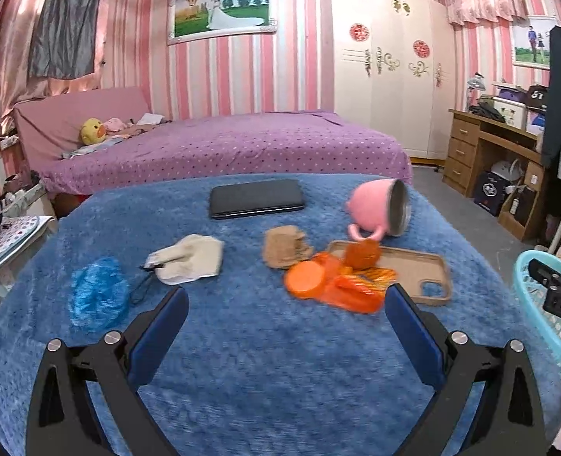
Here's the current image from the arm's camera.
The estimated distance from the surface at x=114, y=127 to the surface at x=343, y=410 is 238.5 centimetres.
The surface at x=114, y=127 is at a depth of 164.1 centimetres.
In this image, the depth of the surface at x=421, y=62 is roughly 180.4 centimetres.
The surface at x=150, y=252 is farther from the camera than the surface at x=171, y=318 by 19.7 centimetres.
